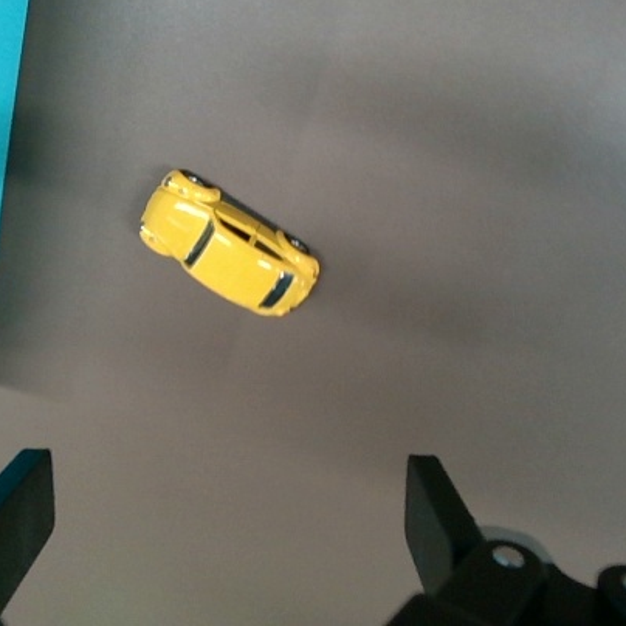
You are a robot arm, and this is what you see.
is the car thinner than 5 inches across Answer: Yes.
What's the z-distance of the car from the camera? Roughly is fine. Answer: 13 inches.
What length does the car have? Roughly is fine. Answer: 4 inches.
